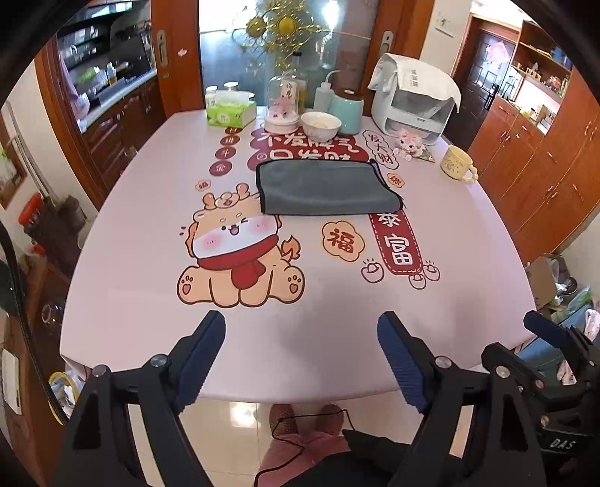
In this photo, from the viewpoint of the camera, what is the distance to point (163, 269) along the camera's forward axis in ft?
1.162

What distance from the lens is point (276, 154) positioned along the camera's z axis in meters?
0.552

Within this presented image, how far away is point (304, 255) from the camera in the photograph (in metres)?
0.396

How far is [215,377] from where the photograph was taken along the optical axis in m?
0.276

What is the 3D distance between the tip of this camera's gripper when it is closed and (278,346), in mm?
207

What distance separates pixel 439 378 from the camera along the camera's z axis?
0.210 ft

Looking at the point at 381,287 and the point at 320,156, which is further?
the point at 320,156

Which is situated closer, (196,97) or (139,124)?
(196,97)

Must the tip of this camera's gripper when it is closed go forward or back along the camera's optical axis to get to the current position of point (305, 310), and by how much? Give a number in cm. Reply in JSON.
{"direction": "forward", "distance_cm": 21.4}

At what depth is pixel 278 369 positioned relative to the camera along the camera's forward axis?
294 mm

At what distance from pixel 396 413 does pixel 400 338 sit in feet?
3.758

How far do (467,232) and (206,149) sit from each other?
28.72 inches

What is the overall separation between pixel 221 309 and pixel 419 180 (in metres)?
0.592

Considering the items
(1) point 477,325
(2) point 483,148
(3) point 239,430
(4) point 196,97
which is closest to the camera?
(1) point 477,325

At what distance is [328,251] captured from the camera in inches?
15.95

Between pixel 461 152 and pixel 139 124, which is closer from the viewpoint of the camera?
pixel 461 152

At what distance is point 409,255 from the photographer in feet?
1.374

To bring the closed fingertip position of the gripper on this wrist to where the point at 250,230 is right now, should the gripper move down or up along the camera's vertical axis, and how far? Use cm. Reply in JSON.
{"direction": "up", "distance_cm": 7.7}

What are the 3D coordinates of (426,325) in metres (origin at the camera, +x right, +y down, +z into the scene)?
(0.222, 0.124, 0.343)

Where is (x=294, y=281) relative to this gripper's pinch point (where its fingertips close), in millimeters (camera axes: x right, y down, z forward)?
(-7, 9, 239)

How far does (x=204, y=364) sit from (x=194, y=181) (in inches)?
19.28

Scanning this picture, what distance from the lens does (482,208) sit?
21.56 inches

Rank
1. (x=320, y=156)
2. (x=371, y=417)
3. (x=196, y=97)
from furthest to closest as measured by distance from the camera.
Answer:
(x=371, y=417)
(x=196, y=97)
(x=320, y=156)

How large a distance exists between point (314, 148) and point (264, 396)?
0.582 meters

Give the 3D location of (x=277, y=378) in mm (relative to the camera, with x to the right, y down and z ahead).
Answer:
(-29, 172, 287)

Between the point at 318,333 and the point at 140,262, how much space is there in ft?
1.116

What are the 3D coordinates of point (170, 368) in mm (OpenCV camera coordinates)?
(-47, 42, 68)
